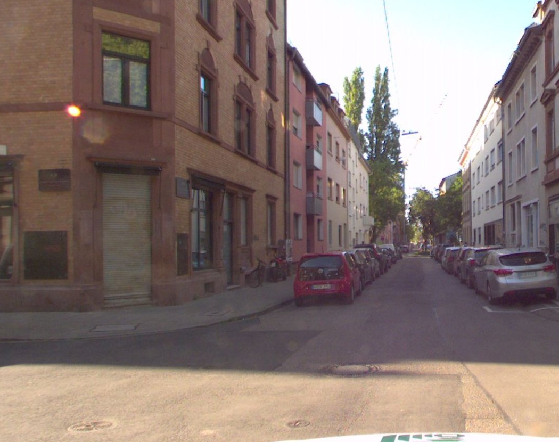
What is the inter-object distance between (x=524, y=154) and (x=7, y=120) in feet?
71.8

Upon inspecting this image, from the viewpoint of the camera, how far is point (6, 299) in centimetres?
1399

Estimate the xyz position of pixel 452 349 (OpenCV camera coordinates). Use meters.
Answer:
(2.52, 1.86, 7.13)

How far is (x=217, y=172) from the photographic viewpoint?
17460 millimetres

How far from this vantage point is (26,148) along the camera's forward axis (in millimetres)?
14101

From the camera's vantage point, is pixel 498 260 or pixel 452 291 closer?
pixel 498 260

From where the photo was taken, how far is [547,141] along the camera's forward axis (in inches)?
783

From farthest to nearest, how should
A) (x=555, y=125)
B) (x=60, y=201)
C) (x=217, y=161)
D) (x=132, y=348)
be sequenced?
(x=555, y=125) → (x=217, y=161) → (x=60, y=201) → (x=132, y=348)

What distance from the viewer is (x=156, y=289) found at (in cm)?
1414

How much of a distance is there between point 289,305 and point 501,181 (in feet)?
75.5

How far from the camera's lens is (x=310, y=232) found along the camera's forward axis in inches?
1271

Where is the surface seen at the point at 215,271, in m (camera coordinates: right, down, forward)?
(-1.77, 1.58, 17.38)

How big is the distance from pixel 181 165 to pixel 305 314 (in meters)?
5.52

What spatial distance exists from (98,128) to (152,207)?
216cm

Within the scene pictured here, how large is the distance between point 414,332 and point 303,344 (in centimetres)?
212

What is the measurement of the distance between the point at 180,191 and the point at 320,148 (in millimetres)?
21612

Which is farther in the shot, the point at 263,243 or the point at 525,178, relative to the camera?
the point at 525,178

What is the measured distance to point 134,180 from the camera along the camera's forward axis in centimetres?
1429

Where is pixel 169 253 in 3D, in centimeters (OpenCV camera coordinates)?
(-258, 82, 1426)

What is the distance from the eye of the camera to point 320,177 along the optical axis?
34412 millimetres

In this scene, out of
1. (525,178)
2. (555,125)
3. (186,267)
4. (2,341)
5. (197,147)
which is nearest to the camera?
(2,341)

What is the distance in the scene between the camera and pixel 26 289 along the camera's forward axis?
13.9 metres
